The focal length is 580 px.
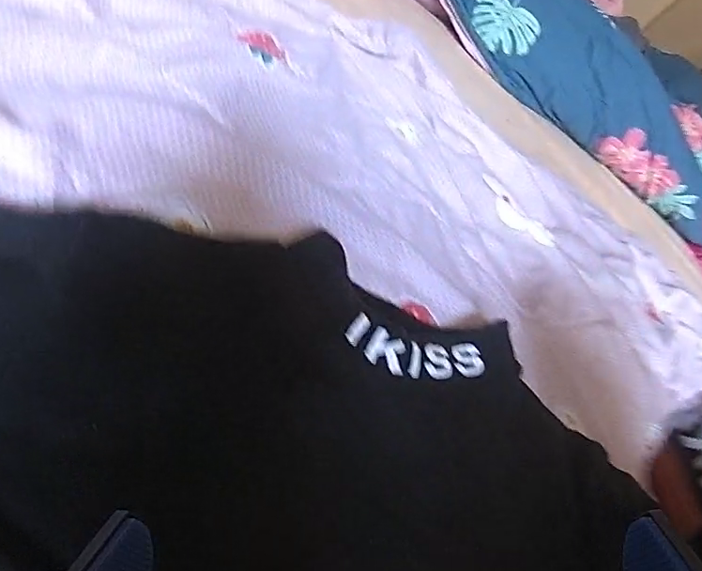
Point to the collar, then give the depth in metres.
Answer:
(418, 355), 0.321 metres

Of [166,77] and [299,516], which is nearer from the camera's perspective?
[299,516]

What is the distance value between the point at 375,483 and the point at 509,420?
0.394 ft

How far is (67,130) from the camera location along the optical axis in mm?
261

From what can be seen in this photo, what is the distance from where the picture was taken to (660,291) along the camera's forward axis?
73.1 cm

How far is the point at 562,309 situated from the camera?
19.23 inches

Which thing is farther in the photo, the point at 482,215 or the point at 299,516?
the point at 482,215

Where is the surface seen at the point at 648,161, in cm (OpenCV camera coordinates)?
(54.8, -24.8, 96.8)

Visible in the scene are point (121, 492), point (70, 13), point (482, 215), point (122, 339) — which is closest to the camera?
point (121, 492)

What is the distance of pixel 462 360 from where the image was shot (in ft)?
1.12

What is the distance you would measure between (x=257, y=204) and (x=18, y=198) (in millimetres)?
139

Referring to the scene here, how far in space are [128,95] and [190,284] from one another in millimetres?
132

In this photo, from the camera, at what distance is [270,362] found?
0.26 meters

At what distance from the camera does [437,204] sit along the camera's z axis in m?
0.46

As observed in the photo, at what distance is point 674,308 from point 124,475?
766 millimetres

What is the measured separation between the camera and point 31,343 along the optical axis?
19.0 centimetres

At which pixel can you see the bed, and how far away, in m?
(56,45), 0.290 m

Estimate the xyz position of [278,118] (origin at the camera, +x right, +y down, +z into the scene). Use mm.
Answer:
(-51, -117, 390)

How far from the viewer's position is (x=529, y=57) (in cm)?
85.8
